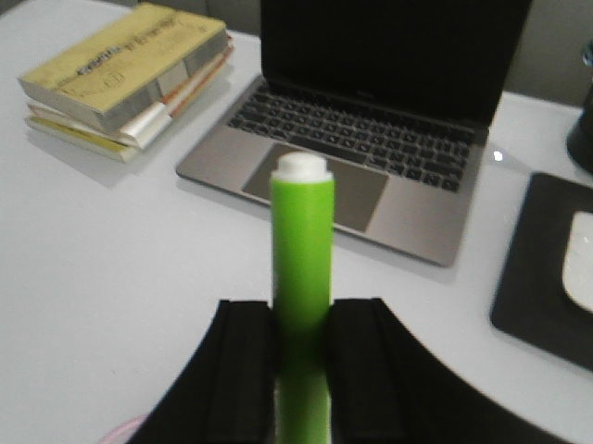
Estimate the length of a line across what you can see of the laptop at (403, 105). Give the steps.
Physical size ≈ 30.0 cm
Endpoints: (262, 58), (488, 133)
Apparent size = √((488 − 262)² + (133 − 58)²) = 238 px
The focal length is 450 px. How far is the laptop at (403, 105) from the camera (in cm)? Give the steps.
Distance = focal length × physical size ÷ apparent size = 450 × 30.0 ÷ 238 = 56.7 cm
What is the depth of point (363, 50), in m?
0.54
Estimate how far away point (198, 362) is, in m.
0.09
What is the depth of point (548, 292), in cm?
40.0
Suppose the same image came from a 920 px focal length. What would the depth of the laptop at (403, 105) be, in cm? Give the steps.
Distance = focal length × physical size ÷ apparent size = 920 × 30.0 ÷ 238 = 116.0 cm
